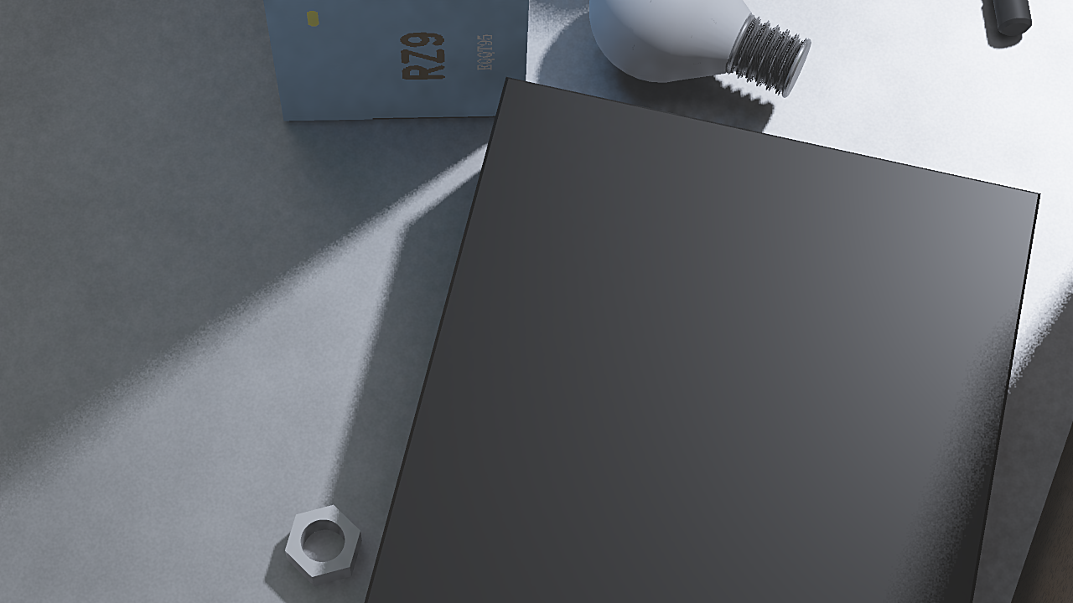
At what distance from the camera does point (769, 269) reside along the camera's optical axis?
555 millimetres

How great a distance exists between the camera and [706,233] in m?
0.558

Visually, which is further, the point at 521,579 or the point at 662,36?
the point at 662,36

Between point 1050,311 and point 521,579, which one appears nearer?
point 521,579

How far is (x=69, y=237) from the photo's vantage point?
60.1cm

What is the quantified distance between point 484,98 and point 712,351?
102 mm

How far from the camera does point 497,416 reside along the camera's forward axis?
539 mm

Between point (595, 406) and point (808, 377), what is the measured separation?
50 millimetres

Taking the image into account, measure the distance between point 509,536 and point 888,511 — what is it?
0.282ft

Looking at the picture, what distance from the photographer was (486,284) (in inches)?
21.73

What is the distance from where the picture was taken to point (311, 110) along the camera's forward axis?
1.996 feet

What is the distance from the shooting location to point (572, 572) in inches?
20.70

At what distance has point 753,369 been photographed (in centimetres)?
54.5

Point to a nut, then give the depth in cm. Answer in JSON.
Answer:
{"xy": [317, 523], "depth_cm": 56.7}

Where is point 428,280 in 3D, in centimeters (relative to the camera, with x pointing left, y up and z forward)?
(2.7, 0.5, 59.8)

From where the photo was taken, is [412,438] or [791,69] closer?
[412,438]

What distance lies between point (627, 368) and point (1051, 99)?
0.155 metres

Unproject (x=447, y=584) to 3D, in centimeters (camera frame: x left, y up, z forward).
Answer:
(2.0, -6.3, 52.4)
